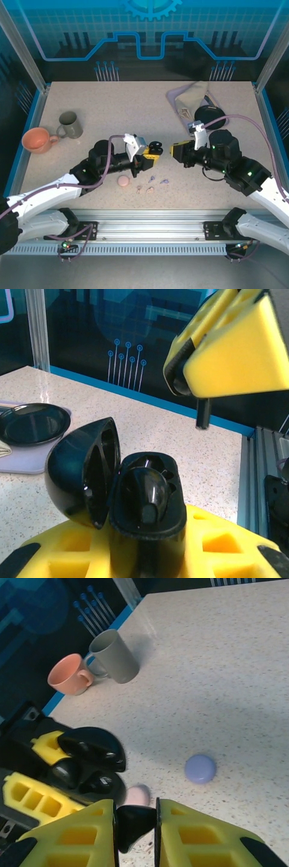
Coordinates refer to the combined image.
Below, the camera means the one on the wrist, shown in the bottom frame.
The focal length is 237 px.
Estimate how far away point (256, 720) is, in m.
0.386
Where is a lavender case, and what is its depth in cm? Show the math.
Location: (200, 769)
Edge pixels: (184, 769), (216, 769)
Size in the image = 216 - 184 = 32 px
True size: about 4.9 cm
Distance from the camera = focal length * true size / size in the image = 237 * 4.9 / 32 = 36.3 cm
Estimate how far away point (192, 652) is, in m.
0.552
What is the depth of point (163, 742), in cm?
45.5
